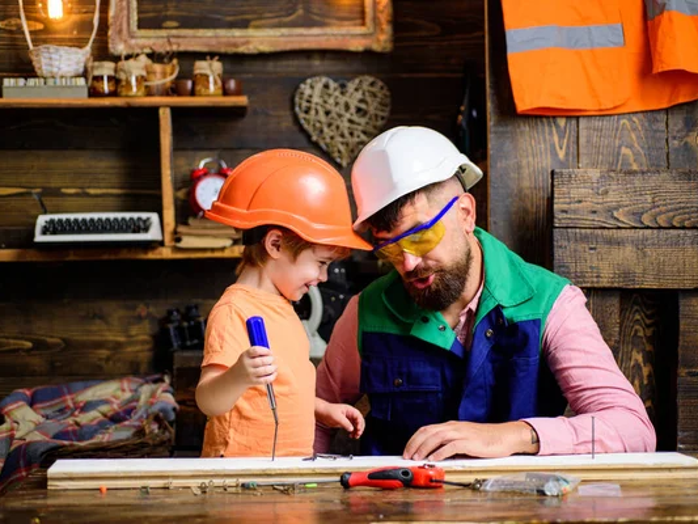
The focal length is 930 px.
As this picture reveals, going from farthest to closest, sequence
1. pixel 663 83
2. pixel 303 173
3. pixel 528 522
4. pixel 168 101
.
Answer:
pixel 168 101
pixel 663 83
pixel 303 173
pixel 528 522

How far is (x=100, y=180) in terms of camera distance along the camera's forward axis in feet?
15.0

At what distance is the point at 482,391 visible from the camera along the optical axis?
2376 millimetres

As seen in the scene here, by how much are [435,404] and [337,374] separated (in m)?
0.32

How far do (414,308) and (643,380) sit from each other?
1.00m

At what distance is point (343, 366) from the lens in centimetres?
262

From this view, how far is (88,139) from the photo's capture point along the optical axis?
457cm

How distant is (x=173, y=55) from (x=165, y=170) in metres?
0.66

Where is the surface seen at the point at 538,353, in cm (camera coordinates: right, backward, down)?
(48, -235, 23)

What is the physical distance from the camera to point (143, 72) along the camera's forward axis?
13.9ft

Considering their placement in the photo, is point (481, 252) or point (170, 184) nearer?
point (481, 252)

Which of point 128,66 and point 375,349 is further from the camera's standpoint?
point 128,66

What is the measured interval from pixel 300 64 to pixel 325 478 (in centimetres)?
316

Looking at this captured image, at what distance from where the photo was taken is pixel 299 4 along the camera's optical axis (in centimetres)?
450

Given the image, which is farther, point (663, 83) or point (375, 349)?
point (663, 83)

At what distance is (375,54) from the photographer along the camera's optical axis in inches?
179

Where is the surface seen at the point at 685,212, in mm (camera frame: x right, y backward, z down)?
(1033, -2861, -151)

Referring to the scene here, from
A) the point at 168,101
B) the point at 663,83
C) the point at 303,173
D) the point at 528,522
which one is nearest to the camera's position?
the point at 528,522

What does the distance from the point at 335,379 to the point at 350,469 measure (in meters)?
0.87

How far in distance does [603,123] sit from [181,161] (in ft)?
7.41

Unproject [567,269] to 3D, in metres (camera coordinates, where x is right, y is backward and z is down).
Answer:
(0.67, -2.87, 0.02)

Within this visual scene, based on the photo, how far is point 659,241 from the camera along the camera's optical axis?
9.42 ft

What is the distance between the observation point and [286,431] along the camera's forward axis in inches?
85.3
